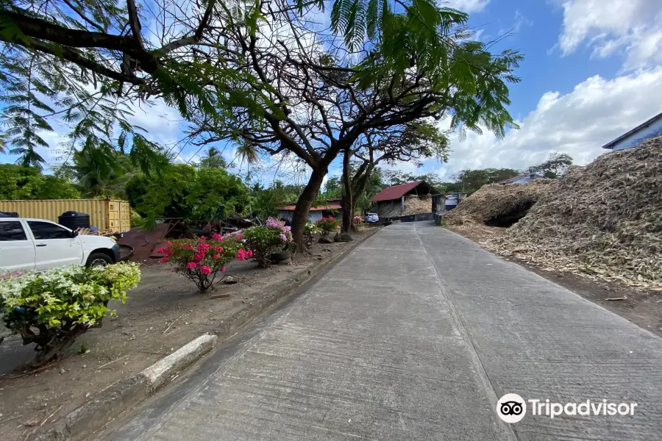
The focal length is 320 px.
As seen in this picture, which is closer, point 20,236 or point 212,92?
point 212,92

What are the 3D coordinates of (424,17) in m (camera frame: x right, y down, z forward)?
(0.62, -1.35, 2.13)

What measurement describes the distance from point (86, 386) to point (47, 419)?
1.30 feet

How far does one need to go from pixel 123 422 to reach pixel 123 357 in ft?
3.05

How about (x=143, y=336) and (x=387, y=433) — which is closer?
(x=387, y=433)

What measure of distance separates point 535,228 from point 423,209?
28.8 metres

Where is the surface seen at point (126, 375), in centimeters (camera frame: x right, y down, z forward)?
(-173, 131, 271)

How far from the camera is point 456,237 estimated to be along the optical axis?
15.0 meters

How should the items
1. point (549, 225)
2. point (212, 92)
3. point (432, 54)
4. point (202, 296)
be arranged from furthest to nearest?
point (549, 225) → point (202, 296) → point (212, 92) → point (432, 54)

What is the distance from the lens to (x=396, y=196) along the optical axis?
3953cm

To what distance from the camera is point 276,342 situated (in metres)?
3.46

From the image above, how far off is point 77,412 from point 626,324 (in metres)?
5.46

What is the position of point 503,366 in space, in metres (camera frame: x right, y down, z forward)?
(1.55, 1.31, 2.88)

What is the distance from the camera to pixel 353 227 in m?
19.5

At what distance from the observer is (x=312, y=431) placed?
208cm

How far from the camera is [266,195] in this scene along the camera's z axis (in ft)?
60.1

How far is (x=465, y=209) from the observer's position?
2427 cm

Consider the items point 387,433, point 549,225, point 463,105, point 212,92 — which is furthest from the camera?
point 549,225

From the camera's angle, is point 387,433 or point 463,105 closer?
point 387,433

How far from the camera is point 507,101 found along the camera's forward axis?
4.48 metres

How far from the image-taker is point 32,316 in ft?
8.40

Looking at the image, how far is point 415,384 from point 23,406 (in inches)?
113

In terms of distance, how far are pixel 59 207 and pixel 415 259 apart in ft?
51.2
